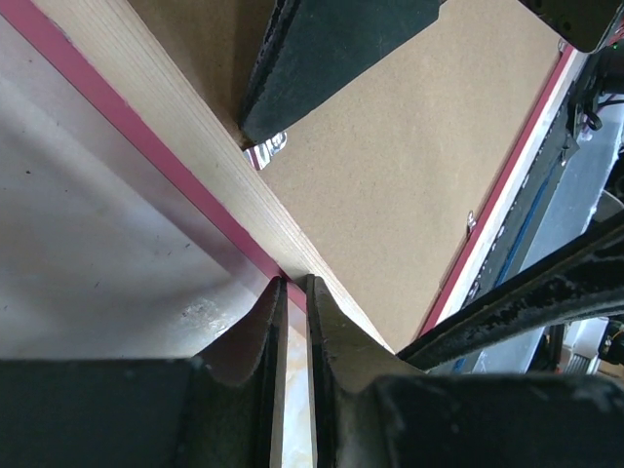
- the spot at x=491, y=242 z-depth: 0.39 metres
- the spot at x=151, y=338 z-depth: 0.13 metres
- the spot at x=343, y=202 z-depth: 0.17 metres
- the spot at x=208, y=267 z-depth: 0.14 metres
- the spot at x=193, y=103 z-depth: 0.10 metres
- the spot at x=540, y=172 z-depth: 0.47 metres
